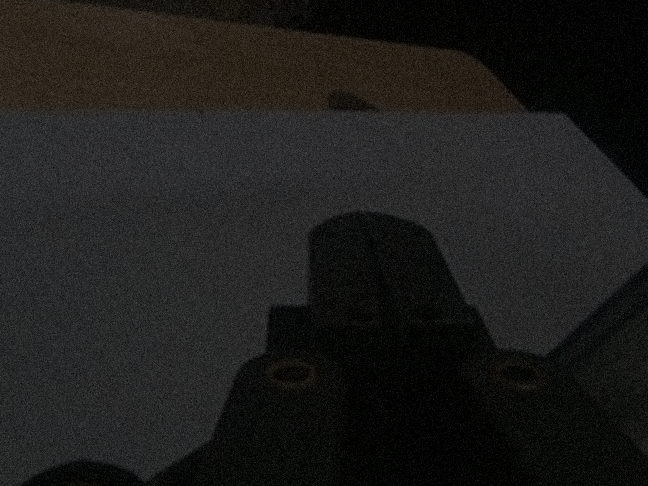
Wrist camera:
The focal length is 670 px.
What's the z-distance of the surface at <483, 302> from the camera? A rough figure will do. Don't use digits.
thirty-one centimetres
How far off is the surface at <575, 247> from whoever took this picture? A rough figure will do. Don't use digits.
forty-one centimetres
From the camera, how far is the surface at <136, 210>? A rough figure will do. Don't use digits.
twenty-three centimetres
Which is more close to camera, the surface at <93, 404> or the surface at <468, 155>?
the surface at <93, 404>
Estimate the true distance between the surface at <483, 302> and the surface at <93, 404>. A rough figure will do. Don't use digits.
twenty centimetres
